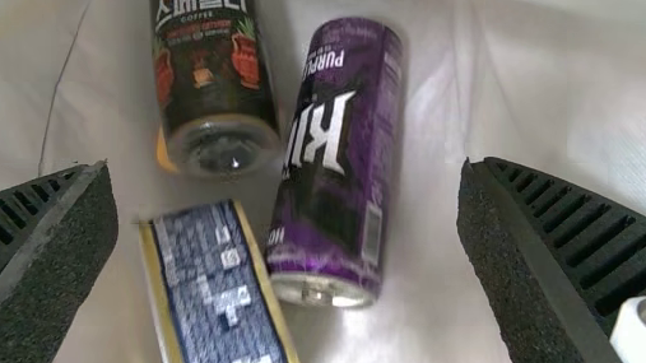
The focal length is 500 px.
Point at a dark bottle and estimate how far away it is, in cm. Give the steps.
Pixel: (214, 55)
Opposite edges: (153, 58), (262, 50)
Size in the image = √((262 − 153)² + (58 − 50)²) = 109 px
Physical size ≈ 5.9 cm
Depth = focal length × physical size / size in the image = 500 × 5.9 / 109 = 27.1 cm
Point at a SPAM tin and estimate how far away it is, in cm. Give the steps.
Pixel: (219, 307)
Opposite edges: (158, 336), (276, 298)
Size in the image = √((276 − 158)² + (336 − 298)²) = 124 px
Physical size ≈ 5.0 cm
Depth = focal length × physical size / size in the image = 500 × 5.0 / 124 = 20.2 cm
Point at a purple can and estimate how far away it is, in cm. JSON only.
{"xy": [340, 163], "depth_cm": 23.8}
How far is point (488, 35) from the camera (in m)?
0.34
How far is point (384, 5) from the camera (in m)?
0.35
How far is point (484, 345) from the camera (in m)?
0.24
